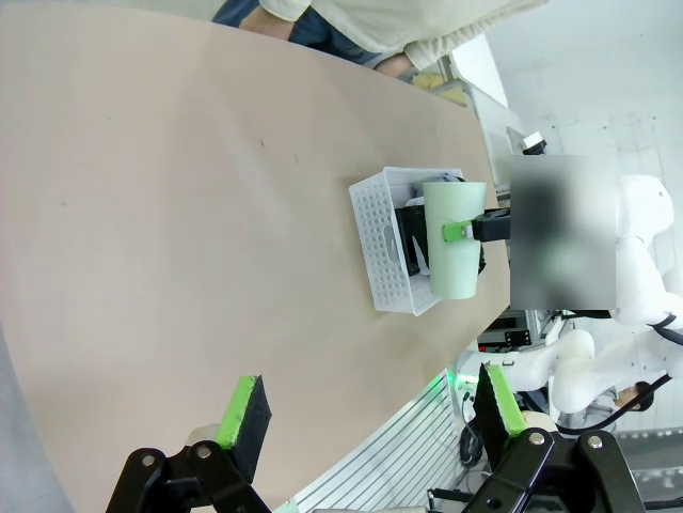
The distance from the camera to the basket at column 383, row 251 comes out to 55 centimeters.
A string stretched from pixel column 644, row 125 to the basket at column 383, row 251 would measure 284 centimeters.
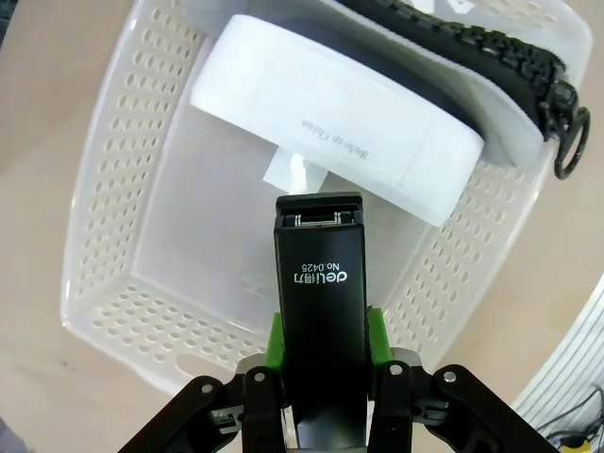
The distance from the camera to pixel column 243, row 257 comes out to 24 centimeters.
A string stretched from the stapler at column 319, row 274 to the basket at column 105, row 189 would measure 14 centimeters.
